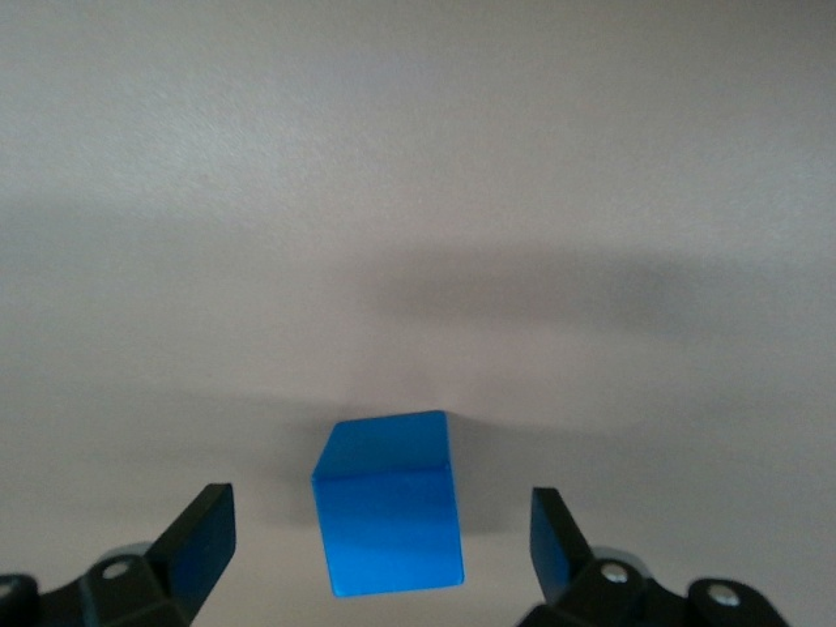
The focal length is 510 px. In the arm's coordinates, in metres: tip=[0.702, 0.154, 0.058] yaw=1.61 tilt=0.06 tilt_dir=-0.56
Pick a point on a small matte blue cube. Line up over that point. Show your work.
Small matte blue cube: at (389, 503)
Where the gripper would land: (391, 481)
Error right in the picture ≈ 0.000 m
Error up in the picture ≈ -0.008 m
Picture right, in the arm's axes = (cos(yaw), sin(yaw)) = (cos(1.61), sin(1.61)) = (-0.039, 0.999)
Picture up, in the arm's axes = (-sin(yaw), cos(yaw)) = (-0.999, -0.039)
Move = error right · picture right + error up · picture up = 0.000 · (-0.039, 0.999) + (-0.008) · (-0.999, -0.039) = (0.008, 0.000) m
Goal = tip + move = (0.702, 0.154) + (0.008, 0.000) = (0.710, 0.154) m
Length of the move = √(0.008² + 0.000²) = 0.008 m
Already lined up (within 0.02 m)? 0.008 < 0.02, so yes
